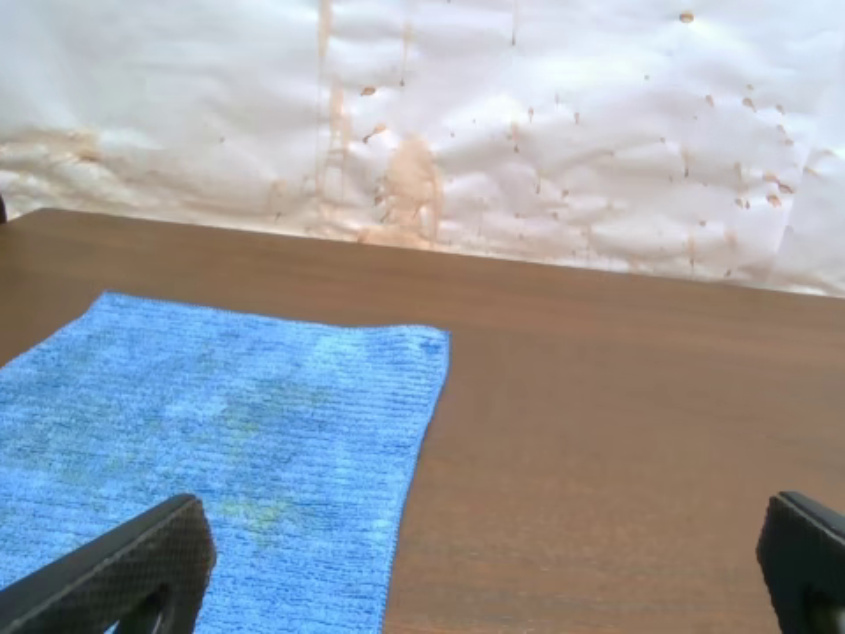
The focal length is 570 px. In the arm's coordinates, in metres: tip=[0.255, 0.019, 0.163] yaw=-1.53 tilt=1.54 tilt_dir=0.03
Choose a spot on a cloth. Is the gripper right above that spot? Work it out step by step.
Cloth: at (247, 411)
Where the gripper would land: below the picture
Error right in the picture ≈ -0.144 m
Error up in the picture ≈ 0.219 m
Picture right, in the arm's axes = (cos(yaw), sin(yaw)) = (cos(-1.53), sin(-1.53)) = (0.041, -0.999)
Picture up, in the arm's axes = (-sin(yaw), cos(yaw)) = (0.999, 0.041)
Move = error right * picture right + error up * picture up = -0.144 * (0.041, -0.999) + 0.219 * (0.999, 0.041) = (0.213, 0.153) m
Goal = tip + move = (0.255, 0.019) + (0.213, 0.153) = (0.468, 0.172) m
Length of the move = sqrt(0.213^2 + 0.153^2) = 0.262 m
Lined up (within 0.02 m)? 0.262 >= 0.02, so no
